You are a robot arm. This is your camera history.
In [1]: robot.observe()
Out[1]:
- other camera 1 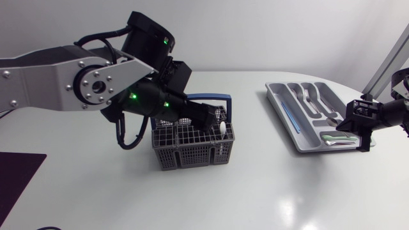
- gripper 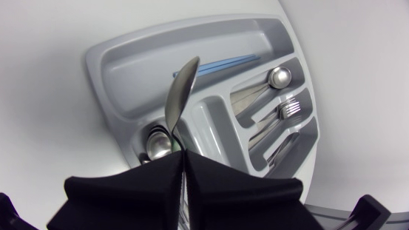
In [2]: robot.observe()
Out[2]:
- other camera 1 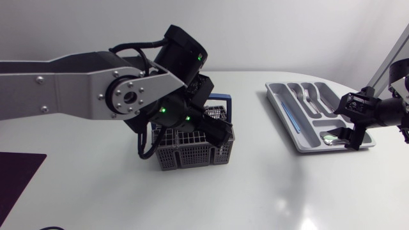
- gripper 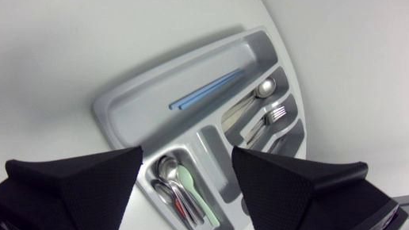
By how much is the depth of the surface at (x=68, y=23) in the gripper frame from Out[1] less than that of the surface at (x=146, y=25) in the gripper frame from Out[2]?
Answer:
0.11 m
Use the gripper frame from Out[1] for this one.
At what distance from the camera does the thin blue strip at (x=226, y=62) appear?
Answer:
0.25 m
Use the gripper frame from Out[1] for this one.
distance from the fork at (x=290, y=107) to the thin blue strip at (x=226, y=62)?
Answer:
0.18 m
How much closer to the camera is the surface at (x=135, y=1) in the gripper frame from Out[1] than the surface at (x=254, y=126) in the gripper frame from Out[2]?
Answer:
0.14 m
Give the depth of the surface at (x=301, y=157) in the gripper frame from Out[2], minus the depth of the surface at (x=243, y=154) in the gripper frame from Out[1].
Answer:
0.30 m
